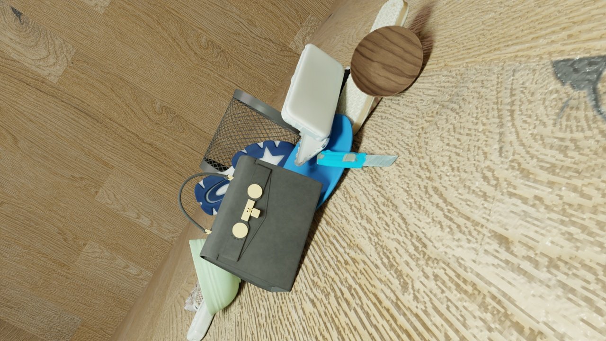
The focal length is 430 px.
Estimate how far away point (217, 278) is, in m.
0.81
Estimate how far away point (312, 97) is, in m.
0.74
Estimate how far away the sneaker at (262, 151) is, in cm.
98.8
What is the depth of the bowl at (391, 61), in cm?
70.4
